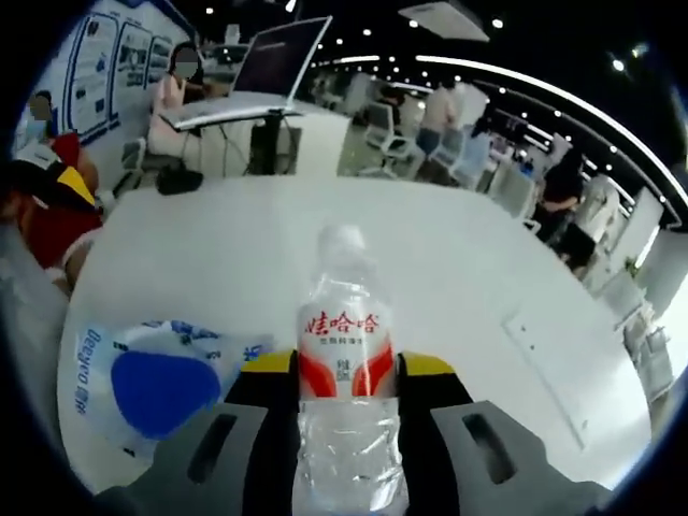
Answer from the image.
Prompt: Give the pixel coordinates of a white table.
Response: (452, 269)

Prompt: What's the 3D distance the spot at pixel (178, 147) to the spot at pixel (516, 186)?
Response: Approx. 8.8 feet.

